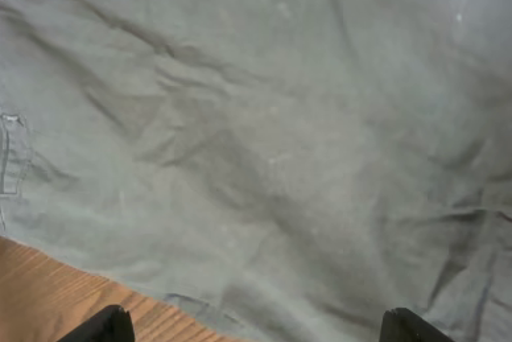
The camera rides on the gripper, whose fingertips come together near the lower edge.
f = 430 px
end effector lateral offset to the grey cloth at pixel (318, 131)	right 1.5 inches
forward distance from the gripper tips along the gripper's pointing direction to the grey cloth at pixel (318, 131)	7.3 inches
